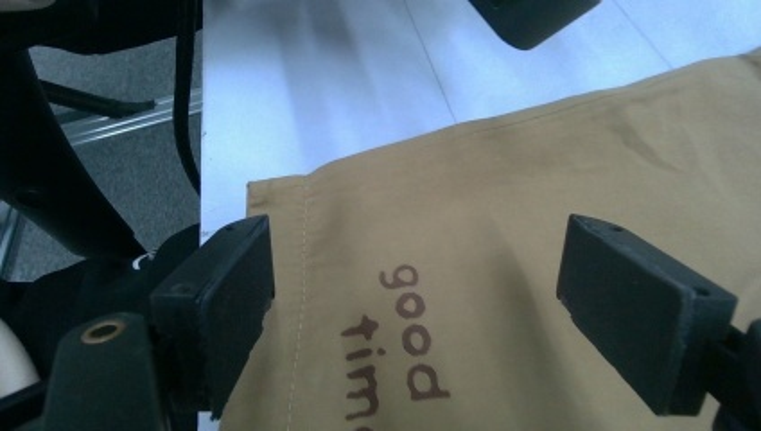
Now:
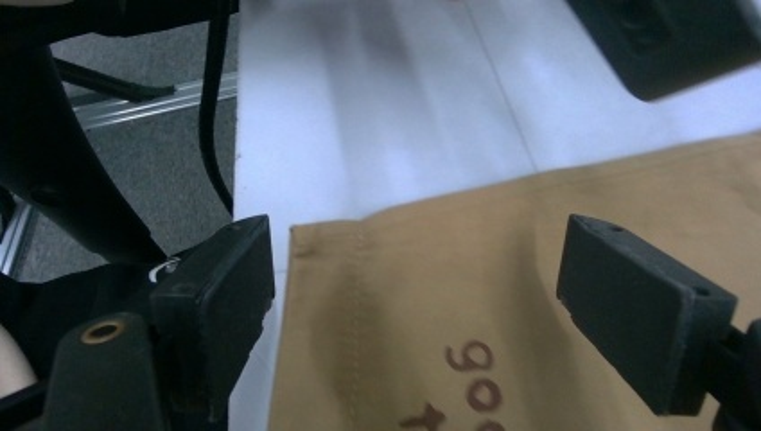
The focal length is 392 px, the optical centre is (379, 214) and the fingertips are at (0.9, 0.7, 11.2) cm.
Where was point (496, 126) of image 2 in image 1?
[423, 89]
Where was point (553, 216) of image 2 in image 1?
[466, 159]
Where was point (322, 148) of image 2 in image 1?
[276, 119]
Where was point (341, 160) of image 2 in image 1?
[293, 128]
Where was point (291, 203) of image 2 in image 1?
[249, 167]
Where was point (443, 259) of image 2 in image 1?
[377, 200]
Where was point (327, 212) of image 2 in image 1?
[279, 170]
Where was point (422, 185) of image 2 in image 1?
[360, 142]
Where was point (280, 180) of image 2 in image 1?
[240, 150]
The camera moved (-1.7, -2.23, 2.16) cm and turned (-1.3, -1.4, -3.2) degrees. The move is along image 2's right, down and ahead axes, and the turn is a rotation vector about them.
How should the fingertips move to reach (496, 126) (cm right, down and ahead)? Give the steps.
Same point in image 1: (423, 89)
Lens distortion: small
Without the rotation = (423, 89) rotated by (1.3, 1.4, 3.2) degrees = (440, 82)
Disparity in x = 440 − 496 = -56 px
Pixels from centre = 440 − 379 = 61 px
Depth = (focal length × move right − pixels from centre × move ahead) / disparity = (392 × (-1.7) − 61 × 2.16) / (-56) = (-666.4 − 131.76) / (-56) = -798.16 / (-56) = 14.3 cm
Right of the camera = (x − centre x) × depth / focal length = (496 − 379) × 14.3 / 392 = 4.3 cm
Down from the camera = (y − centre y) × depth / focal length = (126 − 214) × 14.3 / 392 = -3.2 cm
From the fingertips = (right, down, depth) − fingertips = (4.3, -3.2, 14.3) − (0.9, 0.7, 11.2) = (3.4, -3.9, 3.1) cm
Between the fingers? no
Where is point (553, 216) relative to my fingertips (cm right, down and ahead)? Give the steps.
Same point in image 1: (466, 159)
Lens distortion: small
Without the rotation = (466, 159) rotated by (1.3, 1.4, 3.2) degrees = (480, 155)
Disparity in x = 480 − 553 = -73 px
Pixels from centre = 480 − 379 = 101 px
Depth = (focal length × move right − pixels from centre × move ahead) / disparity = (392 × (-1.7) − 101 × 2.16) / (-73) = (-666.4 − 218.16) / (-73) = -884.56 / (-73) = 12.1 cm
Right of the camera = (x − centre x) × depth / focal length = (553 − 379) × 12.1 / 392 = 5.4 cm
Down from the camera = (y − centre y) × depth / focal length = (216 − 214) × 12.1 / 392 = 0.1 cm
From the fingertips = (right, down, depth) − fingertips = (5.4, 0.1, 12.1) − (0.9, 0.7, 11.2) = (4.5, -0.6, 0.9) cm
Between the fingers? maybe
